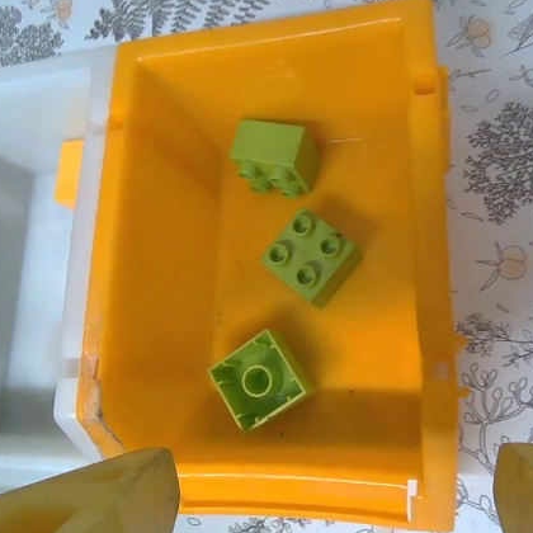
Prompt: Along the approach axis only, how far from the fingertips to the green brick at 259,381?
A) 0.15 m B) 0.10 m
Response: B

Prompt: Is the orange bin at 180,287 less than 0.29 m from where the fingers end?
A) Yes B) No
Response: A

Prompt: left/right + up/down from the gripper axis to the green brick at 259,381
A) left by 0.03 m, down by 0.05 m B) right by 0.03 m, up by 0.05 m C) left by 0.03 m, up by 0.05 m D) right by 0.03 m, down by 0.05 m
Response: A

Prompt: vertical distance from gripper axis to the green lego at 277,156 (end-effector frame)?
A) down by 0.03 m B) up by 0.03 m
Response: B

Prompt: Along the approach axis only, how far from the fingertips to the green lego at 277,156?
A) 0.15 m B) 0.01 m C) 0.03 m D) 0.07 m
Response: A

